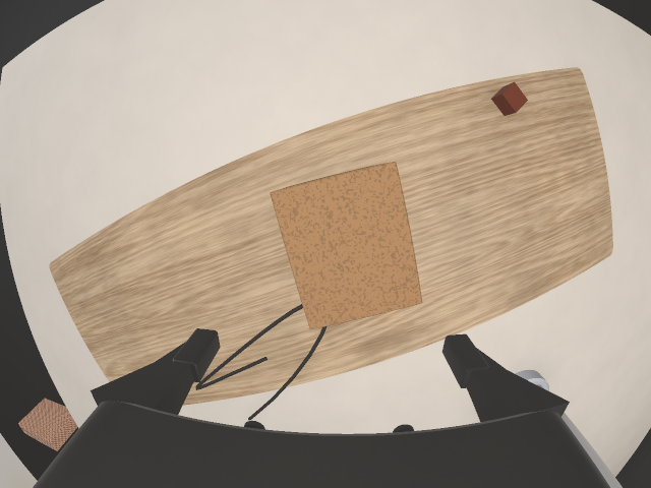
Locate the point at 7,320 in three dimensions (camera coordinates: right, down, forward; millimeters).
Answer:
(-2130, 515, 1150)

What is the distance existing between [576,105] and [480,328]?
0.251 meters

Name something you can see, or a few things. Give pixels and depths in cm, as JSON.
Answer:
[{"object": "cube", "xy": [510, 99], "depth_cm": 19.2}, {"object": "box", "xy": [349, 244], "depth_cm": 15.8}]

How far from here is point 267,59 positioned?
0.683 feet

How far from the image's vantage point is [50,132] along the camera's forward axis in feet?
0.715

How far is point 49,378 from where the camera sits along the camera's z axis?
1.233 m

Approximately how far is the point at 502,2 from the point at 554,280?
284mm

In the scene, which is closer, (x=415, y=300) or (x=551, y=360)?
(x=415, y=300)

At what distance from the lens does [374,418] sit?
0.287m

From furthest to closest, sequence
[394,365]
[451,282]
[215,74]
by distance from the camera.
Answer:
[394,365] → [451,282] → [215,74]

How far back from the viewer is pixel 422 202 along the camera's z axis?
23.3 centimetres

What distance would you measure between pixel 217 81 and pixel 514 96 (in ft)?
0.804

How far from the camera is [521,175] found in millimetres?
225

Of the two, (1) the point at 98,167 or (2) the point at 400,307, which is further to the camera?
(1) the point at 98,167

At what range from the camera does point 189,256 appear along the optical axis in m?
0.247

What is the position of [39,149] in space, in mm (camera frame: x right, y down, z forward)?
(-330, -108, 222)

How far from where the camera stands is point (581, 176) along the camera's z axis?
0.730 ft

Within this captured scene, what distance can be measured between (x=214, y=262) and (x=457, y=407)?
0.301 meters
